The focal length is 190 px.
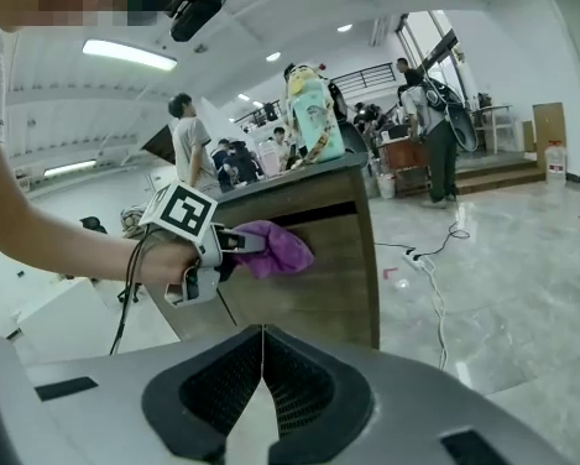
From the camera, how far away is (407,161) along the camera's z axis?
2.230 m

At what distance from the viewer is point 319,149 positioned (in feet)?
1.161

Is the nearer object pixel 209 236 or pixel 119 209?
pixel 209 236

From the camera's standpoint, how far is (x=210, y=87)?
9.328 feet

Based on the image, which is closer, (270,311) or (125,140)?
(270,311)

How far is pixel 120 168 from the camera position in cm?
356.6

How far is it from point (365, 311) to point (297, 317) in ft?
0.503

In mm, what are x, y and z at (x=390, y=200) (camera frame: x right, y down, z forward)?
(1350, -418, 2406)

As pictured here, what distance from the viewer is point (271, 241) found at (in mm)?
319

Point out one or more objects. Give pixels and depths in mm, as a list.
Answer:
- cloth [273, 249]: 324 mm
- cabinet door [329, 266]: 348 mm
- power strip [421, 266]: 1053 mm

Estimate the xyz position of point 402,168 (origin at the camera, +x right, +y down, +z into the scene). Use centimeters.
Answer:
(150.6, -83.1, 228.6)

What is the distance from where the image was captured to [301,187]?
30.4 centimetres

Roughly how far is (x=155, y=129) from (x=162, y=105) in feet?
3.555

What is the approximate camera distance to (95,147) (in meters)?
2.397

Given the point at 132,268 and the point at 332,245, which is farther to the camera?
the point at 332,245

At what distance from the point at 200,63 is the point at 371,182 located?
3.255m

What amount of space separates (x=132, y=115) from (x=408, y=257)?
15.175 ft

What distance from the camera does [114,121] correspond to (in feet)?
7.493
